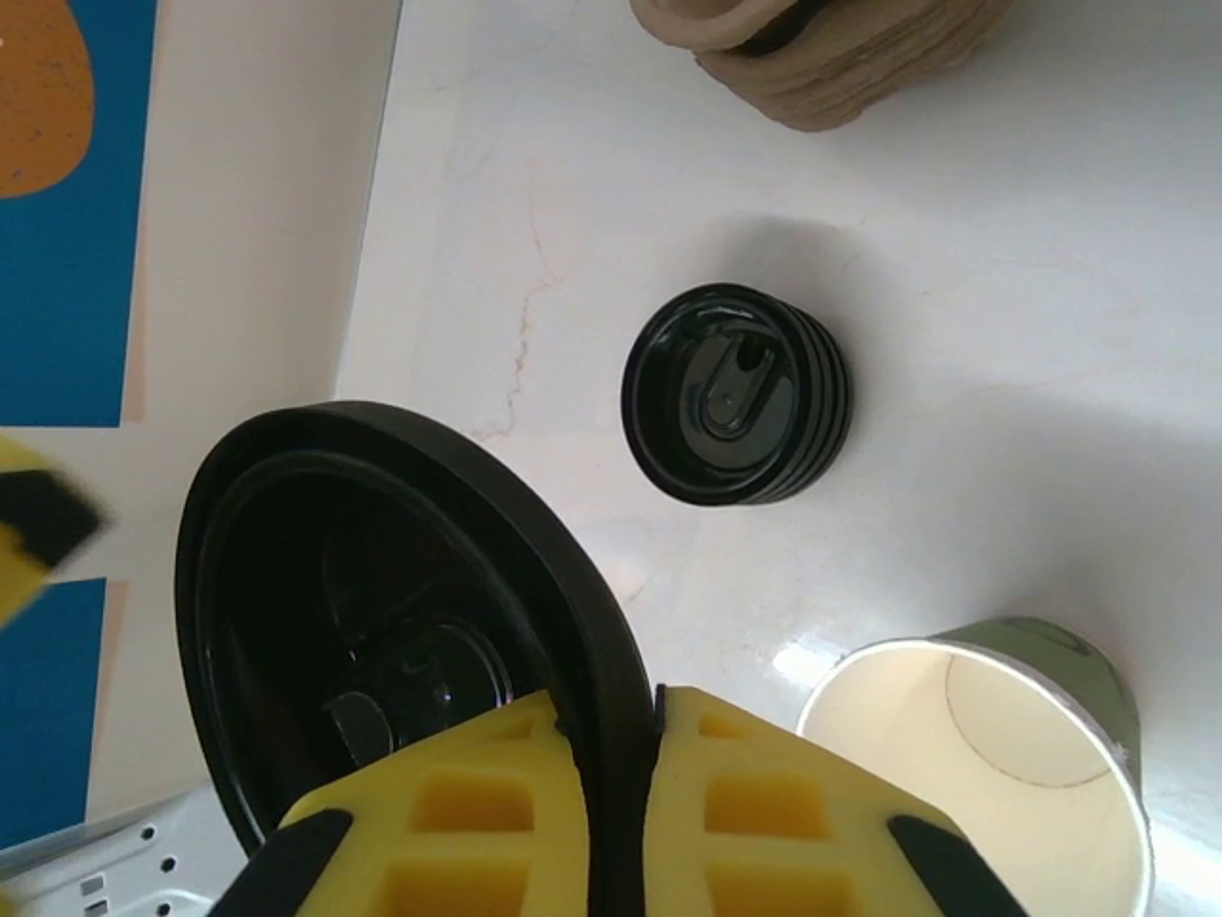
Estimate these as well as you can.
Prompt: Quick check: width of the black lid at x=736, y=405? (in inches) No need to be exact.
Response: Around 4 in across.

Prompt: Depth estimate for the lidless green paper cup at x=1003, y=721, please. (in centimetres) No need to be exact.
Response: It's about 28 cm away.

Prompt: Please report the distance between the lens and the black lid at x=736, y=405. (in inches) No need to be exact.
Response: 12 in from the camera.

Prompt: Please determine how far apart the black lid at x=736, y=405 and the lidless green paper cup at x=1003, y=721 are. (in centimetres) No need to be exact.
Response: Straight line: 16 cm.

